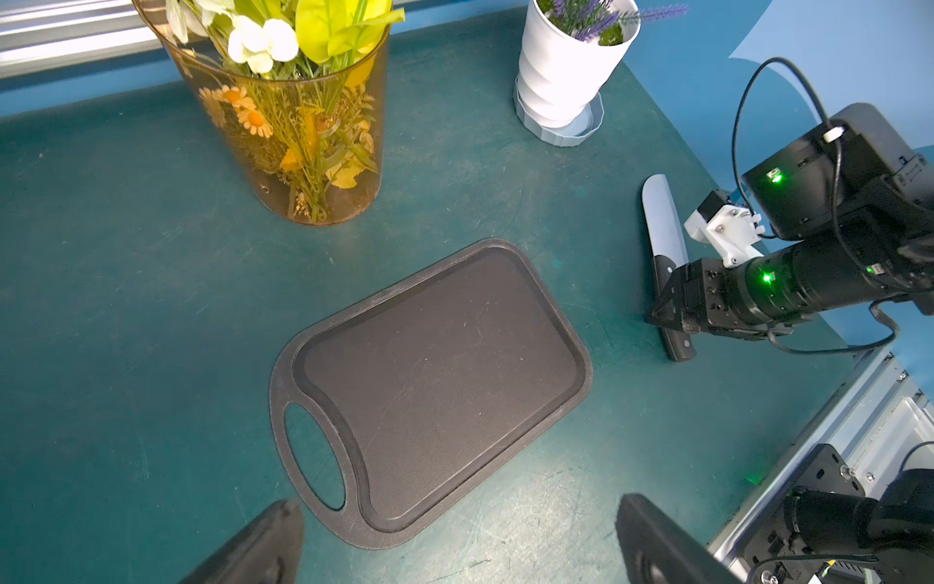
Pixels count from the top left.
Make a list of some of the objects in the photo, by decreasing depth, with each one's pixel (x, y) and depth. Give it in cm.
- white flower pot: [560, 74]; 37.0 cm
- black cutting board: [423, 387]; 32.3 cm
- amber transparent vase: [310, 151]; 26.6 cm
- orange flower: [252, 119]; 23.4 cm
- orange flower: [238, 97]; 21.9 cm
- white flower: [249, 43]; 19.6 cm

